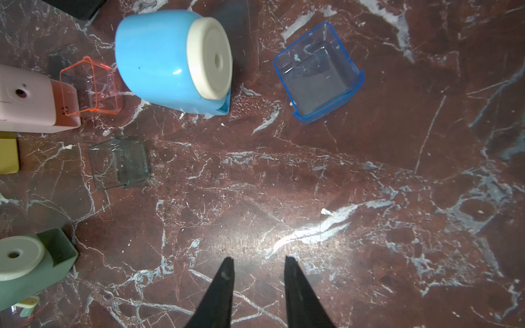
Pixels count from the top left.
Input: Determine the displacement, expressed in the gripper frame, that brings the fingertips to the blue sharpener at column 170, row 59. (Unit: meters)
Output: 0.056 meters to the left; 0.089 meters up; 0.066 meters forward
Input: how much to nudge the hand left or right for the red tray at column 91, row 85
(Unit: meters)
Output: 0.225 meters to the left
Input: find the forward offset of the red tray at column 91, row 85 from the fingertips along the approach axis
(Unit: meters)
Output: 0.198 meters
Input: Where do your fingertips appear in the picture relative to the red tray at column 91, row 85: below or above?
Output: below
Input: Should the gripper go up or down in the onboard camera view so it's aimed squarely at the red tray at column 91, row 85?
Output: up
